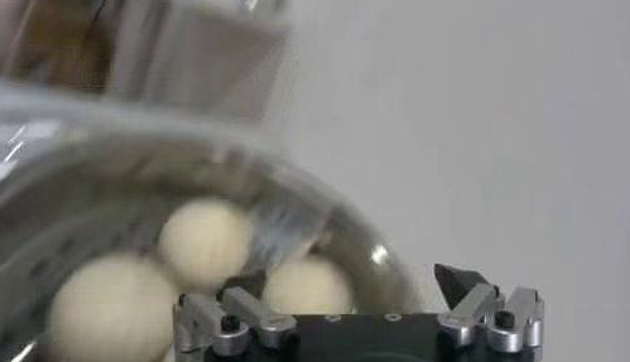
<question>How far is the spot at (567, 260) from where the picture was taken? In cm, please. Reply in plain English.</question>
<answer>From where the picture was taken, the spot at (567, 260) is about 42.5 cm away.</answer>
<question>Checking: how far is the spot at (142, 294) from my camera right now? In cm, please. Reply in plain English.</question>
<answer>Measured from the camera, the spot at (142, 294) is 27.0 cm away.</answer>
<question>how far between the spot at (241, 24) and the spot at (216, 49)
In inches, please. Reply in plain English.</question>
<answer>The Euclidean distance from the spot at (241, 24) to the spot at (216, 49) measures 5.4 in.</answer>
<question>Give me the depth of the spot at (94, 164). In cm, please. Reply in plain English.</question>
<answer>Seen from the camera, the spot at (94, 164) lies at a depth of 30.4 cm.</answer>
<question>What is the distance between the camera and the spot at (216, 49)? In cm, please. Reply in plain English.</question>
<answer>The spot at (216, 49) sits 114.1 cm from the camera.</answer>
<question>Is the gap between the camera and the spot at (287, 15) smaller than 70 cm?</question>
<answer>no</answer>
